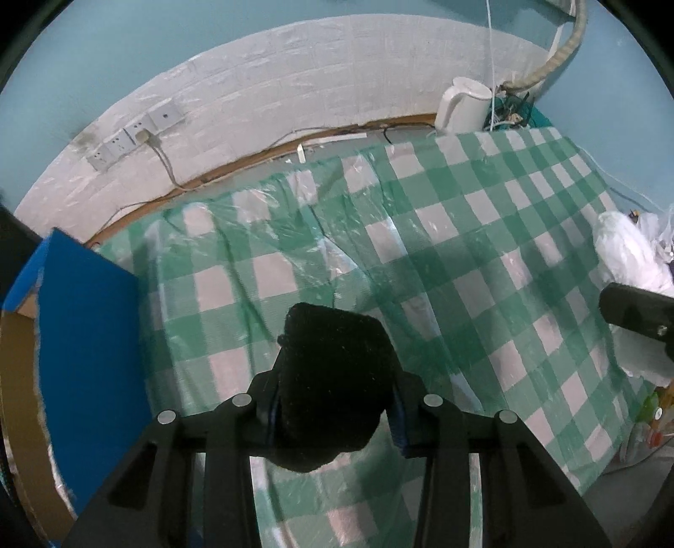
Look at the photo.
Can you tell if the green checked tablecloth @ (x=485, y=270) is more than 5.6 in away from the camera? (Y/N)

Y.

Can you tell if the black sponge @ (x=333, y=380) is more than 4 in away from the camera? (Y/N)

N.

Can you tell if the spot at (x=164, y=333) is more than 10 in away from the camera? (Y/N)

N.

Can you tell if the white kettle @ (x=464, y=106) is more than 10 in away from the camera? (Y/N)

Y.

